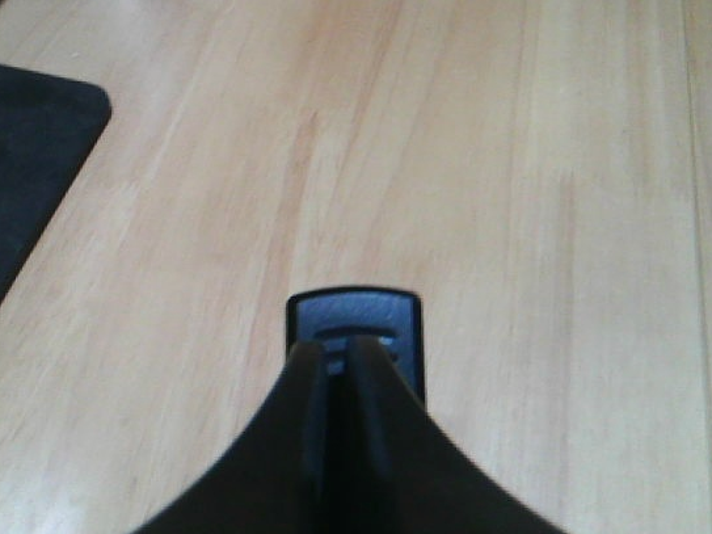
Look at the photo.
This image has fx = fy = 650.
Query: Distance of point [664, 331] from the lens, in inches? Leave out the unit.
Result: 9.5
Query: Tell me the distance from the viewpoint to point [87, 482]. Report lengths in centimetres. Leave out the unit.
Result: 22.4
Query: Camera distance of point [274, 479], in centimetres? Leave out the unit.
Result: 7.4
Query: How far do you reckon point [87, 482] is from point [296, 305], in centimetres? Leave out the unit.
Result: 13.2
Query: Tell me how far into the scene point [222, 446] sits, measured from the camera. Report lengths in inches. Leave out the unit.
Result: 9.0
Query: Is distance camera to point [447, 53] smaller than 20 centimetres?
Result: No.
